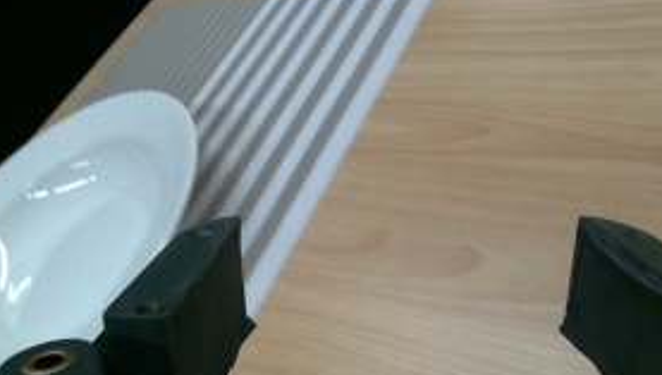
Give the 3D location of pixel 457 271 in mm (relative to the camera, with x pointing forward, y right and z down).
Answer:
(192, 48, 32)

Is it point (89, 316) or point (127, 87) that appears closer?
point (89, 316)

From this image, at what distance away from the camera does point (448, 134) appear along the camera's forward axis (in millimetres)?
237

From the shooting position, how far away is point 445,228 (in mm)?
207

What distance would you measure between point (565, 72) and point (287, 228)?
0.474 feet

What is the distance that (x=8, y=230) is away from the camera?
13.26 inches

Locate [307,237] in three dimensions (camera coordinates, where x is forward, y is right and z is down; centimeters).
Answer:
(23.9, -1.1, 2.3)

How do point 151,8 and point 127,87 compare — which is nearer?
point 127,87

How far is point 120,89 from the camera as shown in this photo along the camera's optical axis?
17.30 inches

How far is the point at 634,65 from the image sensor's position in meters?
0.21

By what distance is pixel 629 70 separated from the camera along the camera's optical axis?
0.21 metres

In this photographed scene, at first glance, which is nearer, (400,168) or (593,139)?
(593,139)

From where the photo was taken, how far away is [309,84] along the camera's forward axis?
314 millimetres

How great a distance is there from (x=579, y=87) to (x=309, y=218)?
13.3cm

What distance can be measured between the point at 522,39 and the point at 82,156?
0.883 ft

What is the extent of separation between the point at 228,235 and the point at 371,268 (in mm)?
126

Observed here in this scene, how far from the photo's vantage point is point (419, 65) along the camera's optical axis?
0.28m
